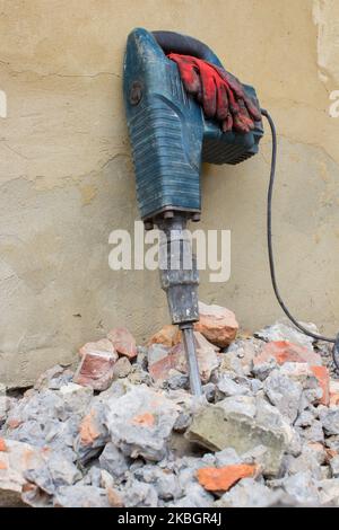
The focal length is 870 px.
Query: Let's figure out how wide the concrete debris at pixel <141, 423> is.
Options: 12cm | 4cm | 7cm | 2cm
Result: 12cm
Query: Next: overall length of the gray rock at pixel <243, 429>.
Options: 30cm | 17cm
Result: 17cm
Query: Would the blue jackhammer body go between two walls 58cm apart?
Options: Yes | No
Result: Yes
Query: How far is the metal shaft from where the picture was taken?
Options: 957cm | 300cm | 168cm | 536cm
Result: 168cm
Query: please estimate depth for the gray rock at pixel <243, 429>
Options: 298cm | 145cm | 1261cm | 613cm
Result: 145cm
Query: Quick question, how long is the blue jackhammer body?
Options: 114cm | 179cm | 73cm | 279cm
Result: 73cm
